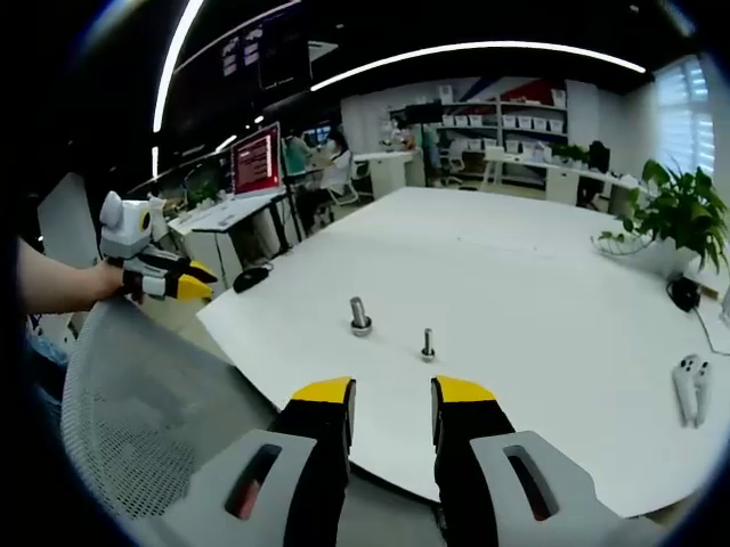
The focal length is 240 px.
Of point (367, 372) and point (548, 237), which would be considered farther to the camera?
point (548, 237)

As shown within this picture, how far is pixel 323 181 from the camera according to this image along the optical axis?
2.541 m

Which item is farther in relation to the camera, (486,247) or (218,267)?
(218,267)

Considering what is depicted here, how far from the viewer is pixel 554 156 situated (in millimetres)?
2381

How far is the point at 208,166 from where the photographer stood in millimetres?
3901

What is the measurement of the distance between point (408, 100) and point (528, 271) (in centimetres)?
616.9

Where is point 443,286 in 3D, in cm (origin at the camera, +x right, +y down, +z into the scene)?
(12.1, 2.8, 48.3)

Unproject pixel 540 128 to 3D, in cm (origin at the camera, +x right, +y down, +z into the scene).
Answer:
(326.2, -302.6, 358.7)

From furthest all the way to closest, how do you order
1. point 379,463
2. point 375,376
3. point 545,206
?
point 545,206
point 375,376
point 379,463

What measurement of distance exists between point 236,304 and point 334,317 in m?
0.283

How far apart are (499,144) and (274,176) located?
5265 mm

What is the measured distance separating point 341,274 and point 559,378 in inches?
19.67

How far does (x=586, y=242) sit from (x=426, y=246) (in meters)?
0.541

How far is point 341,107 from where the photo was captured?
553.6 centimetres

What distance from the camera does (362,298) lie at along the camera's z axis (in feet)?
1.591

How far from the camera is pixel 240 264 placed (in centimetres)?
209.0

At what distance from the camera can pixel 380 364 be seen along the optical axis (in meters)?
0.338

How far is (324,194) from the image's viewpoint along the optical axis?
2704 mm

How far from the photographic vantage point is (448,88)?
433.5 cm

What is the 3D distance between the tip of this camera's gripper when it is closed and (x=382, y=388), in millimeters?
202

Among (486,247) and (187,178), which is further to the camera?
(187,178)

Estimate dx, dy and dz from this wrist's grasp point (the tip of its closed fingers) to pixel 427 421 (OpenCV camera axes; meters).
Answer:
(0.041, 0.124, 0.122)

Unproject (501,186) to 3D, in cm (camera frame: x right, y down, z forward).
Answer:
(229.0, -169.0, 411.4)

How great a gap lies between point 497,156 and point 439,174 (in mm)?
1803

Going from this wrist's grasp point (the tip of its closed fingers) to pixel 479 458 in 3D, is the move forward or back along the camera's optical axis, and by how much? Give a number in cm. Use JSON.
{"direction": "back", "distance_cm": 7.9}

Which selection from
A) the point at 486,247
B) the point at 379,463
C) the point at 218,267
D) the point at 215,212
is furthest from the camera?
the point at 218,267

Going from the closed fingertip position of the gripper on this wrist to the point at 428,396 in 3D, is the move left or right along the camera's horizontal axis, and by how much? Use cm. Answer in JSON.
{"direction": "right", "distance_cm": 4.6}
